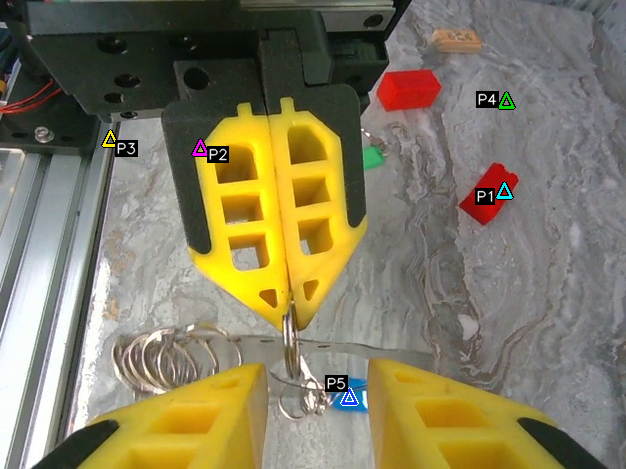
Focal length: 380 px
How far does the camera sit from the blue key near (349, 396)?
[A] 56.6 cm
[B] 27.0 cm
[B] 27.0 cm
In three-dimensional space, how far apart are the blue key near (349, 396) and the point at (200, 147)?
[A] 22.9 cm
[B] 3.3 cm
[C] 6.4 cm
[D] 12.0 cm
[A] 22.9 cm
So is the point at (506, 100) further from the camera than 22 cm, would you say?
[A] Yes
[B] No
[A] Yes
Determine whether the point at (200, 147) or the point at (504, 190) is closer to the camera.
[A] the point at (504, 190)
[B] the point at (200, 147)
[B] the point at (200, 147)
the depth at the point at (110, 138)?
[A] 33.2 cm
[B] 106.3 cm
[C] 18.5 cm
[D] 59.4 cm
[A] 33.2 cm
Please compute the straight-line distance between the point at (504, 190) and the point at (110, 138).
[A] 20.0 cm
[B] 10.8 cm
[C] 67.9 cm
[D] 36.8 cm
[D] 36.8 cm
